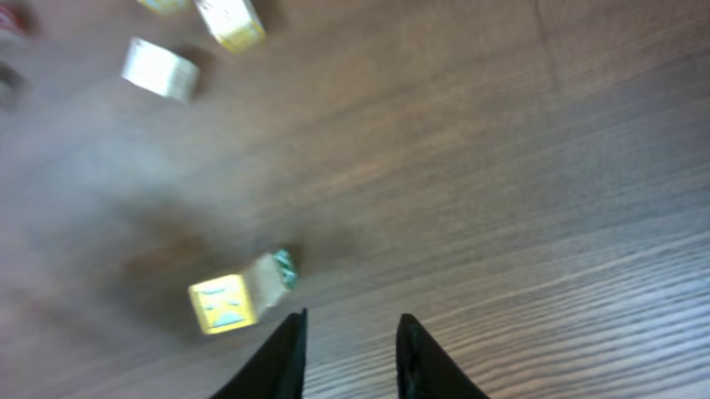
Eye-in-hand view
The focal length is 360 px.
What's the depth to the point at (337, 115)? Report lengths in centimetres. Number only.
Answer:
27.2
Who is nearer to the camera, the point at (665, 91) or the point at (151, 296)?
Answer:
point at (665, 91)
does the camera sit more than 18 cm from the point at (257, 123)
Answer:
yes
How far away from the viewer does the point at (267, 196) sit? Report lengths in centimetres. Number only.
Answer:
28.4
